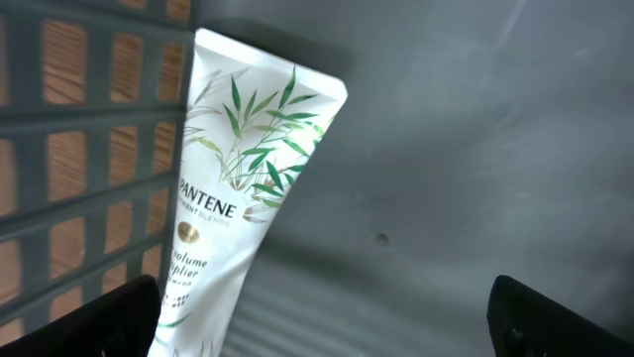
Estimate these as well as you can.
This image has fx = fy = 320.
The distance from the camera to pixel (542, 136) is 13.7 centimetres.
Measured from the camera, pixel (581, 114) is 13.1 centimetres away.
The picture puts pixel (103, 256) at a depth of 14.6 centimetres.
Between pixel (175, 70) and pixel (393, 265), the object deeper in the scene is pixel (393, 265).
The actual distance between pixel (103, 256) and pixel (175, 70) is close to 9.1 centimetres.
